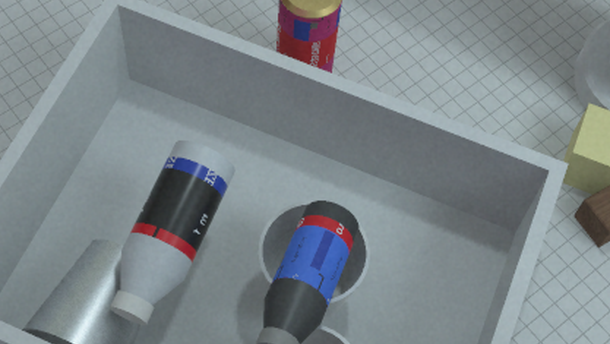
farther from camera: the block at 603,150 or the bottle at 170,227? -> block
Give the depth of pixel 378,180 relative to the camera. Use centimeters. -> 95.2
How far from the camera would you say pixel 81,144 is? Use centimeters. -> 93.1
Between pixel 448,217 and pixel 329,256, what's closest to the camera? -> pixel 329,256
